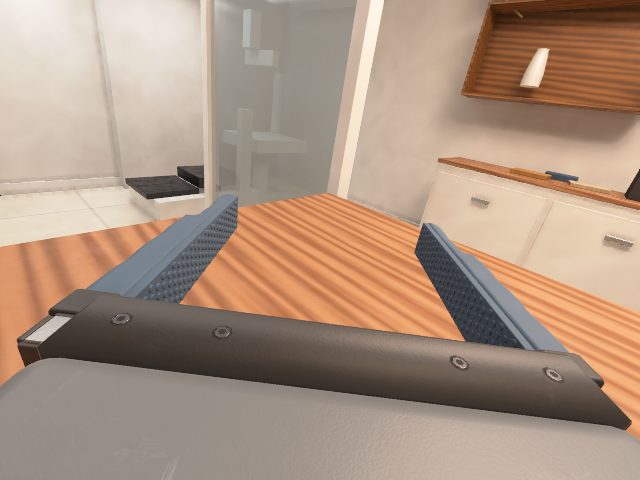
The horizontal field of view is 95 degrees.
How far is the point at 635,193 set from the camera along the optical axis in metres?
1.65

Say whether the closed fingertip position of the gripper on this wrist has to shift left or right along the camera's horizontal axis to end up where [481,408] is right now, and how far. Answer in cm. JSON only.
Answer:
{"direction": "right", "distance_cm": 2.9}

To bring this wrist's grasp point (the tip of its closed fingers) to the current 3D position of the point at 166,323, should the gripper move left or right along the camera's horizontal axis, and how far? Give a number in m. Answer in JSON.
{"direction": "left", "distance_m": 0.043}

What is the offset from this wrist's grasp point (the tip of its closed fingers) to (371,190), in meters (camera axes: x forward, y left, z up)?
(3.184, -0.590, 0.562)

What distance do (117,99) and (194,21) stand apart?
110.8 centimetres

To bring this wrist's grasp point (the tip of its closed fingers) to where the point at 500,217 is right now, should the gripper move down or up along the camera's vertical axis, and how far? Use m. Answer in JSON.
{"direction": "up", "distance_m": 0.145}

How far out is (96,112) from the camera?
277.8 cm

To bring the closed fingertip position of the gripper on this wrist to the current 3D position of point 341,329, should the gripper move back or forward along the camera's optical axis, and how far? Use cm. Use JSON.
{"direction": "back", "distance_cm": 13.0}

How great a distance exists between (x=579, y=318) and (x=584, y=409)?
0.78 m

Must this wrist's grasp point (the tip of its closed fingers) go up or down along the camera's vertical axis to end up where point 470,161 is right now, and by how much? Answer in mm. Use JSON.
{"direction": "up", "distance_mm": 617}

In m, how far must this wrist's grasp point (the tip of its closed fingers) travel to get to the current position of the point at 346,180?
1.30

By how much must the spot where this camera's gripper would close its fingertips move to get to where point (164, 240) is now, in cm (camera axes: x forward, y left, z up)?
(-7.9, 7.5, -1.1)

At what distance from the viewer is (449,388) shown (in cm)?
6.5

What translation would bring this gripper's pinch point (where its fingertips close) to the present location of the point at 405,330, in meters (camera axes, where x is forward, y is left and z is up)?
(0.316, -0.146, -0.172)

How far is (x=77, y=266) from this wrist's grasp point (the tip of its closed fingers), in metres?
0.58

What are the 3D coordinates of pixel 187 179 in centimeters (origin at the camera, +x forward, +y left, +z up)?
(283.1, 128.0, 58.4)

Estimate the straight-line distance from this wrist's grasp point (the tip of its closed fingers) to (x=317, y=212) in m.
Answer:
0.82

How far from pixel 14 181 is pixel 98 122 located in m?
0.86

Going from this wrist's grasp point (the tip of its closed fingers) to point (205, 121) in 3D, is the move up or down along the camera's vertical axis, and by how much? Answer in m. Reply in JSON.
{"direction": "up", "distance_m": 0.845}

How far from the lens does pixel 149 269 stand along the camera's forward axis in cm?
10.7
